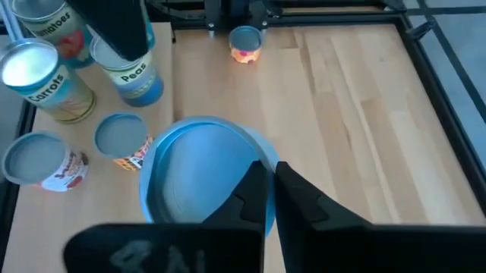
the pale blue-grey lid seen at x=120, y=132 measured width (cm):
6.5
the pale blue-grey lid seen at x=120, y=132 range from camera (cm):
30.8
